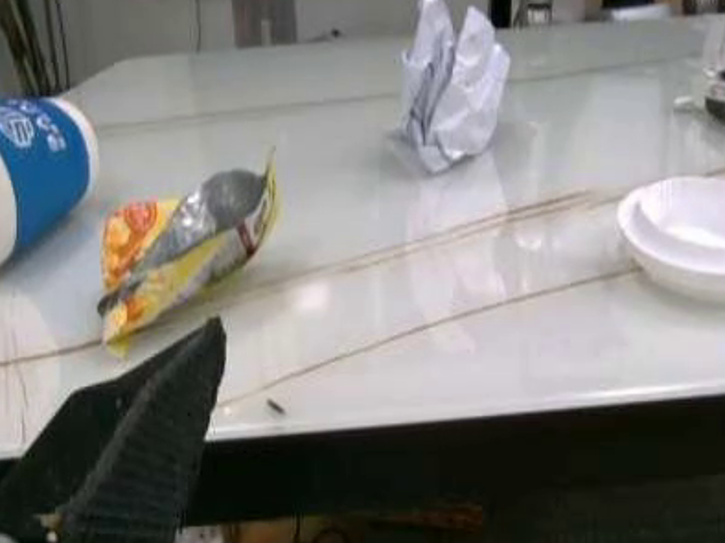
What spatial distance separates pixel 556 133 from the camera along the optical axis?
1.626ft

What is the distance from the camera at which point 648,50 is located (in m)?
0.726

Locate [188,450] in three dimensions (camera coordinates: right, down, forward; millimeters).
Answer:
(-29, 23, 102)

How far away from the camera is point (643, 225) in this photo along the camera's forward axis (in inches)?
11.65

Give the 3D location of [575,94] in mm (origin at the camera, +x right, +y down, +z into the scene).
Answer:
(216, -134, 592)

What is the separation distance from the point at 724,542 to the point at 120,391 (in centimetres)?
120.7

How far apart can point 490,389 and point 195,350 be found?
157 mm

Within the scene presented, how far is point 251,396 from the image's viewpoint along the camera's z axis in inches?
10.02

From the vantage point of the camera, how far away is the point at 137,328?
1.000 feet

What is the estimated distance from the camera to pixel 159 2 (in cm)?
251.0

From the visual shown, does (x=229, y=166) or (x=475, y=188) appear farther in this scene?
(x=229, y=166)

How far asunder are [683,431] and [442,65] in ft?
0.818

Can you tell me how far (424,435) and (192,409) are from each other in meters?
0.144

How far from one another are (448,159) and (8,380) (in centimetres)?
29.2

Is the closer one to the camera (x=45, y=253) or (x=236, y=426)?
(x=236, y=426)

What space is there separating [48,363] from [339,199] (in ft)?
0.651

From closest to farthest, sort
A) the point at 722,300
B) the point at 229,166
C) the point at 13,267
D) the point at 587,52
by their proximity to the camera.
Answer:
the point at 722,300, the point at 13,267, the point at 229,166, the point at 587,52

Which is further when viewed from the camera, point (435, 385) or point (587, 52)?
point (587, 52)

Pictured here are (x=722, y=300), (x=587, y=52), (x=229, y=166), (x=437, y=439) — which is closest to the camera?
(x=437, y=439)

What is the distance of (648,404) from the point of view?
0.226 m

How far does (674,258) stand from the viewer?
273 millimetres

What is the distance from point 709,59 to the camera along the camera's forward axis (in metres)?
0.663

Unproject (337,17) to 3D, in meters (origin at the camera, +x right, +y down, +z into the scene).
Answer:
(-0.090, -0.777, 2.505)
